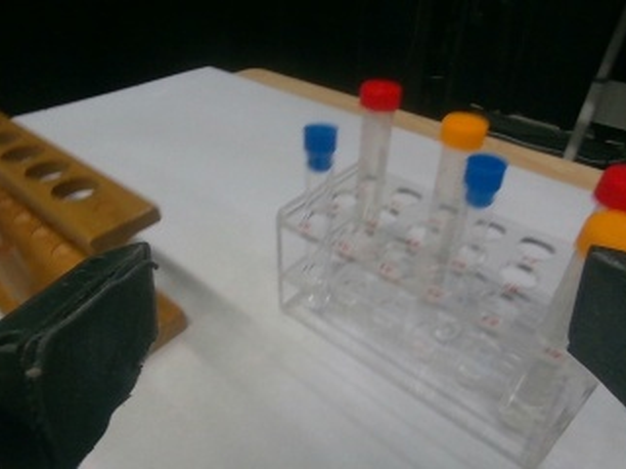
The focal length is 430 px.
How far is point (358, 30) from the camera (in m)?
1.538
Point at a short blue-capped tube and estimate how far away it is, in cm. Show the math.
Location: (319, 131)
Edge pixels: (319, 124), (319, 170)
Span in pixels = 170 - 124 = 46 px
Actual span: about 2.2 cm
Depth = focal length * actual span / span in pixels = 430 * 2.2 / 46 = 20.6 cm
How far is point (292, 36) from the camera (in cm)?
167.1
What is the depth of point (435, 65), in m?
1.686
